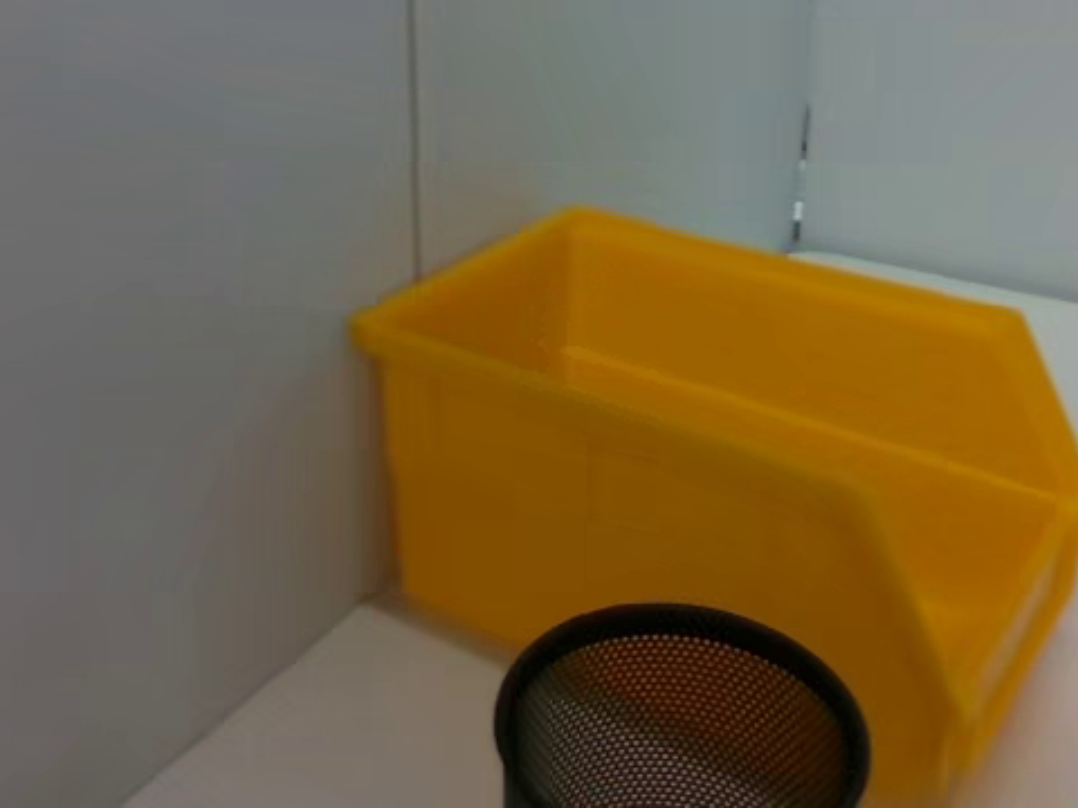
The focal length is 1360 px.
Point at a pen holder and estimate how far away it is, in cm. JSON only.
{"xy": [681, 719], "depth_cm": 35.3}
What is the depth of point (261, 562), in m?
0.458
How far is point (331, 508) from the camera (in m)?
0.485
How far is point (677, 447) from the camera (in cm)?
40.2
